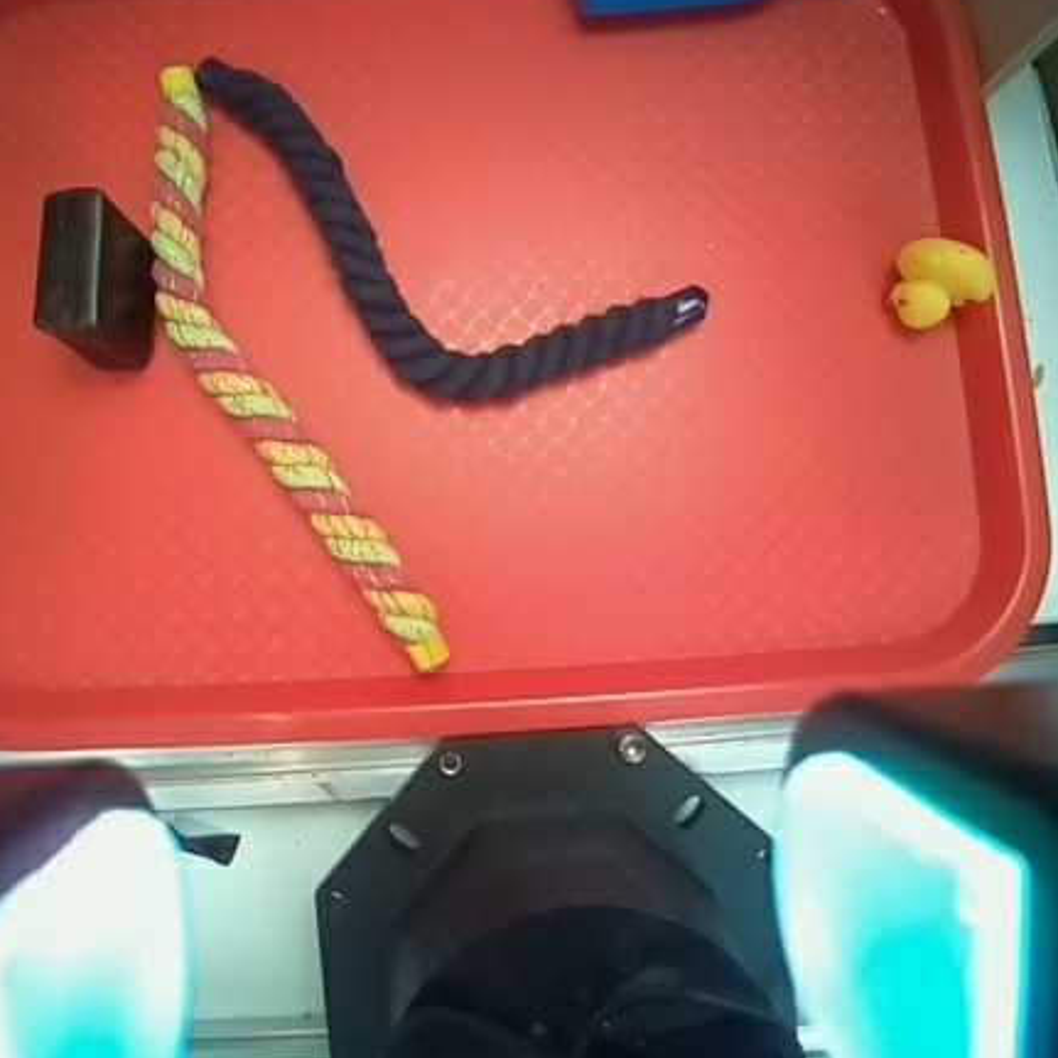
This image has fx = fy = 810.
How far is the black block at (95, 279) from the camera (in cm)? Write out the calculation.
True span ≈ 3.8 cm
Edges: (38, 279), (150, 279)
Span in pixels = 150 − 38 = 112 px
Distance = focal length × true span ÷ span in pixels = 810 × 3.8 ÷ 112 = 27.5 cm
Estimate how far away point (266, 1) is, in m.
0.302
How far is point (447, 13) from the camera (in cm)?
30.3
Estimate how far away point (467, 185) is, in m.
0.297
